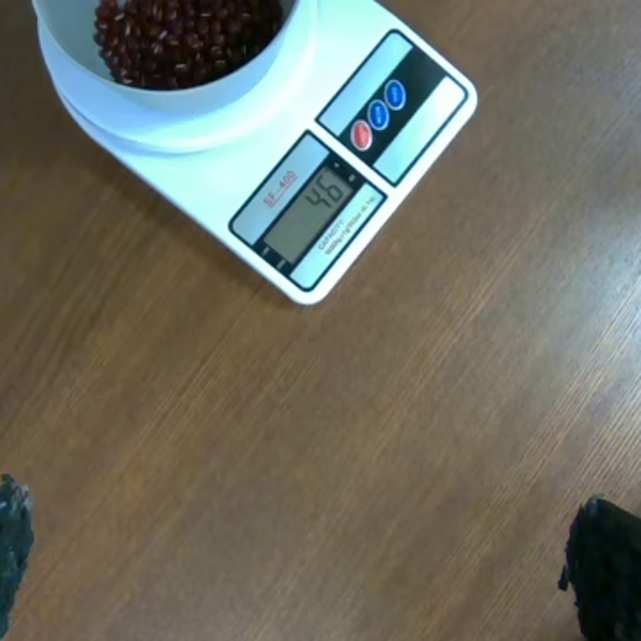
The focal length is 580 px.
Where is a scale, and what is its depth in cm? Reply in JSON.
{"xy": [291, 166], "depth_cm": 30.2}
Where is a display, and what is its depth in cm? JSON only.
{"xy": [326, 194], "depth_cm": 30.4}
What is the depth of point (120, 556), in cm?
30.3
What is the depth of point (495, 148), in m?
0.325
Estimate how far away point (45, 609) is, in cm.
30.0
